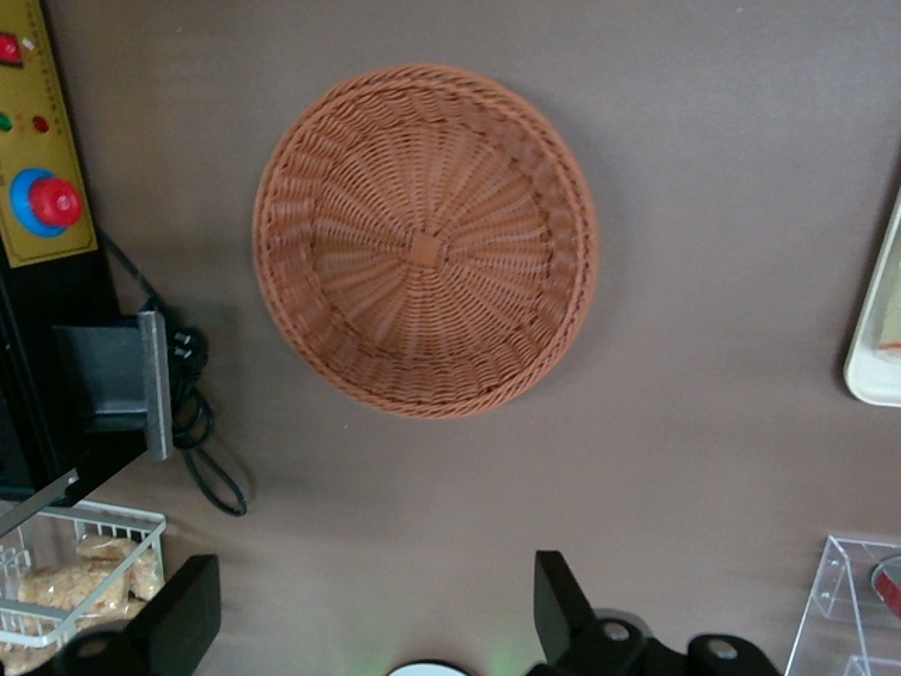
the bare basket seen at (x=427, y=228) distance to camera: 19 in.
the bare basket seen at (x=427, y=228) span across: 11 in.
